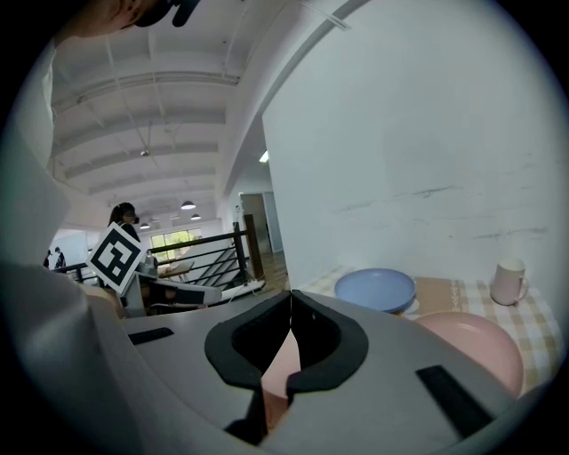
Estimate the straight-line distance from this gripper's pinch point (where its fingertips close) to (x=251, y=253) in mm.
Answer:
2118

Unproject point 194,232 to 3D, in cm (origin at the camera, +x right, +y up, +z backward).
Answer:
(-357.4, -25.8, -436.0)

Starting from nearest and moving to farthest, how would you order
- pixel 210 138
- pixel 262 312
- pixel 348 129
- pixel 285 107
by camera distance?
pixel 262 312 < pixel 348 129 < pixel 285 107 < pixel 210 138

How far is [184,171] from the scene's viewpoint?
375.7 cm

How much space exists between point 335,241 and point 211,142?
167.19 inches

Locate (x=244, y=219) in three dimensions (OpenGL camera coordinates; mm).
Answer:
(-714, 101, -2041)

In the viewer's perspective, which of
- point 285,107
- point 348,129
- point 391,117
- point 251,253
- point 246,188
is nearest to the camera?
point 391,117

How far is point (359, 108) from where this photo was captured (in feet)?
1.36

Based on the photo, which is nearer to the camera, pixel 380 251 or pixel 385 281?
pixel 385 281

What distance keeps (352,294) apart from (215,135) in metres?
4.21

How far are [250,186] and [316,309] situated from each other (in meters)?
4.61

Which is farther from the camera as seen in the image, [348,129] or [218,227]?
[218,227]

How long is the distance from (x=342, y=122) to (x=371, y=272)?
0.65m

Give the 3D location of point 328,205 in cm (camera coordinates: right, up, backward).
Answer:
(19.3, 10.0, -66.0)

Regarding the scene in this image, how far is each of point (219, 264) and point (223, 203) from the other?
213.5cm

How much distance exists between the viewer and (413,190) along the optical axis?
0.34 meters

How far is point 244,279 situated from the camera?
218.1 centimetres

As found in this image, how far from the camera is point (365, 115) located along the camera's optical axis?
40.4 cm

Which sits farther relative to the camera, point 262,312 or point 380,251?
point 380,251

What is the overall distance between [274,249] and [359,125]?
4529 mm

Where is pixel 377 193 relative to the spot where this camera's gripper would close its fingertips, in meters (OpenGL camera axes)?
(0.336, 0.175, -0.342)

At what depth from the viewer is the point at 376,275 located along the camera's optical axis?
42.2 cm

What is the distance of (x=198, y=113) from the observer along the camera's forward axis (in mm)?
2039

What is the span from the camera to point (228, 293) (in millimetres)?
1997

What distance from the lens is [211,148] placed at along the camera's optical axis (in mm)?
3240

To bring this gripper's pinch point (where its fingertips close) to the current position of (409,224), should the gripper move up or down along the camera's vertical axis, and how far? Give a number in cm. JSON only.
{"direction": "up", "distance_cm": 5.7}

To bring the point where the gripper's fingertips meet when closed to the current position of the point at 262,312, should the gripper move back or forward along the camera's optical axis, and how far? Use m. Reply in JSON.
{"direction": "back", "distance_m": 0.033}
